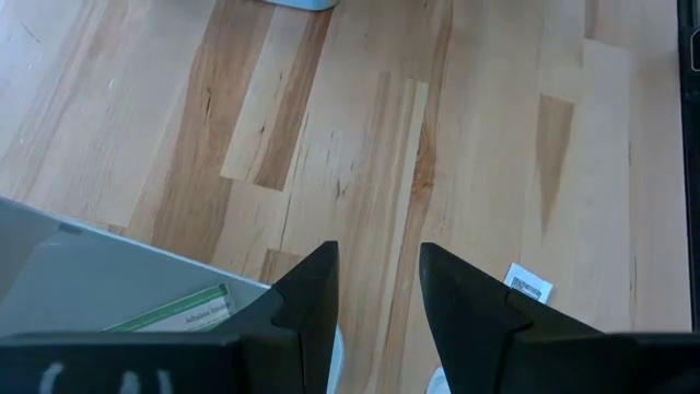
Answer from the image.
(1) Estimate the straight-line distance from the gripper tips to the green-white strip at pixel (178, 309). [cm] Just the number.
Solution: 16.0
